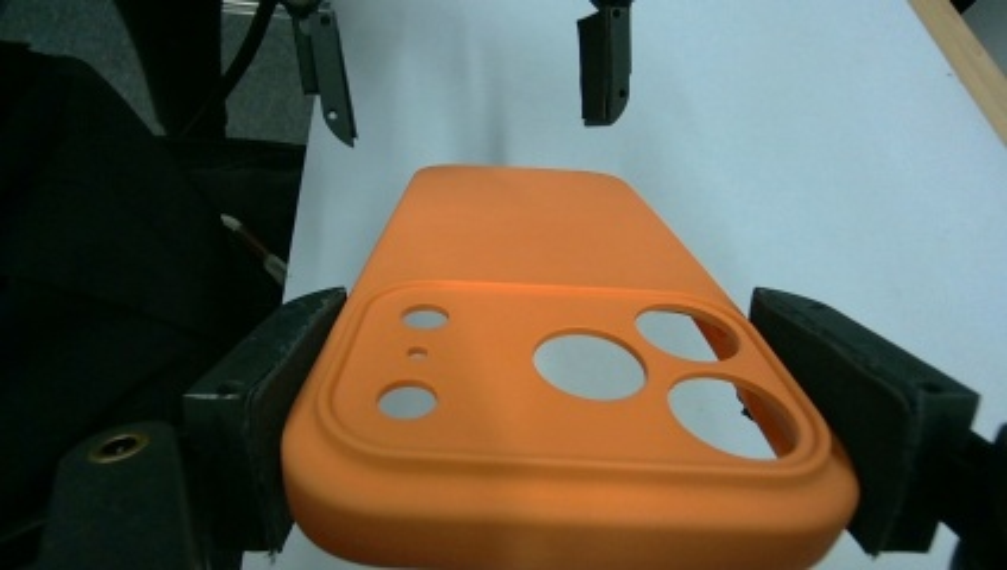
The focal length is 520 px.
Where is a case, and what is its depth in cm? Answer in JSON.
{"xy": [535, 274], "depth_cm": 9.1}
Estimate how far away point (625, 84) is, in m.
0.191
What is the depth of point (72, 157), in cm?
25.6
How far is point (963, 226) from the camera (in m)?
0.341
